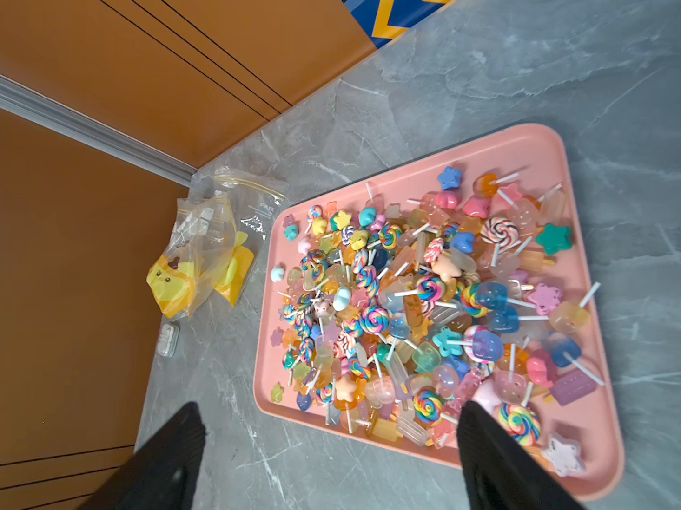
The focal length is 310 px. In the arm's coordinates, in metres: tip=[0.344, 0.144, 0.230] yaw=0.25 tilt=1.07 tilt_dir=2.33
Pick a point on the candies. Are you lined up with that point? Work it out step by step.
Candies: pixel (424, 306)
Spot straight below the gripper: (510, 399)
Offset right in the image ≈ -0.050 m
Offset up in the image ≈ 0.068 m
Image right, in the arm's axes = (cos(yaw), sin(yaw)) = (cos(0.25), sin(0.25)) = (0.969, 0.247)
Image up, in the arm's axes = (-sin(yaw), cos(yaw)) = (-0.247, 0.969)
Move = offset right × image right + offset up × image up = -0.050 × (0.969, 0.247) + 0.068 × (-0.247, 0.969) = (-0.065, 0.054) m
Goal = tip + move = (0.344, 0.144) + (-0.065, 0.054) = (0.279, 0.198) m
Distance to move = √((-0.065)² + 0.054²) = 0.085 m
Lined up (within 0.02 m)? 0.085 ≥ 0.02, so no
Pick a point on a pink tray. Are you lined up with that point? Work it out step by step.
Pink tray: pixel (601, 432)
Spot straight below the gripper: (510, 399)
Offset right in the image ≈ 0.047 m
Offset up in the image ≈ -0.017 m
Image right, in the arm's axes = (cos(yaw), sin(yaw)) = (cos(0.25), sin(0.25)) = (0.969, 0.247)
Image up, in the arm's axes = (-sin(yaw), cos(yaw)) = (-0.247, 0.969)
Move = offset right × image right + offset up × image up = 0.047 × (0.969, 0.247) + (-0.017) × (-0.247, 0.969) = (0.050, -0.005) m
Goal = tip + move = (0.344, 0.144) + (0.050, -0.005) = (0.394, 0.139) m
Distance to move = √(0.050² + (-0.005)²) = 0.050 m
Lined up (within 0.02 m)? 0.050 ≥ 0.02, so no
